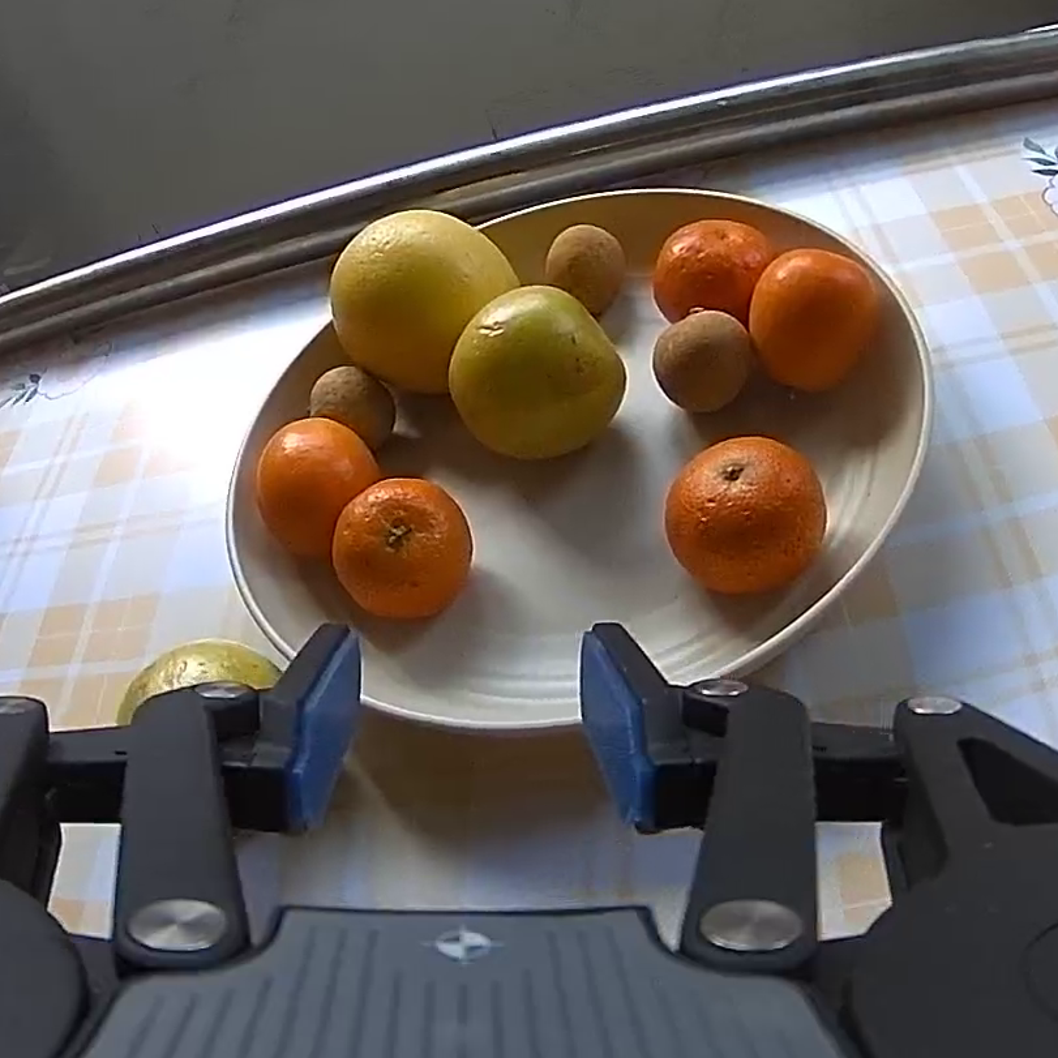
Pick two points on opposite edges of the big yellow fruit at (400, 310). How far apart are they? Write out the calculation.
Actual span ≈ 5.3 cm
Edge pixels: (364, 367), (459, 220)
Span in pixels = √((459 − 364)² + (367 − 220)²) = 175 px
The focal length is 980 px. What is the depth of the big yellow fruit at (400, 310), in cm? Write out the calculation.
Distance = focal length × actual span / span in pixels = 980 × 5.3 / 175 = 29.7 cm
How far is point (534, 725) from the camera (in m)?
0.190
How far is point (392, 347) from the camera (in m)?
0.287
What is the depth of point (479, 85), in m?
1.377
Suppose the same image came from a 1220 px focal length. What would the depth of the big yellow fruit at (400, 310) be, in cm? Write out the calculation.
Distance = focal length × actual span / span in pixels = 1220 × 5.3 / 175 = 36.9 cm
